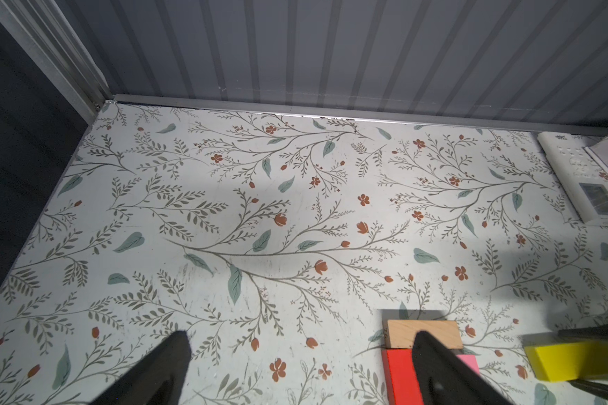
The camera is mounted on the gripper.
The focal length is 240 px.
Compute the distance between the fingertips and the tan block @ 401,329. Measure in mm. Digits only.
188
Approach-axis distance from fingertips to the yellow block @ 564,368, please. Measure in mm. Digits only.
79
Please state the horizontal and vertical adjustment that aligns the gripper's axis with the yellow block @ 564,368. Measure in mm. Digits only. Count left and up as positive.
-264, -152
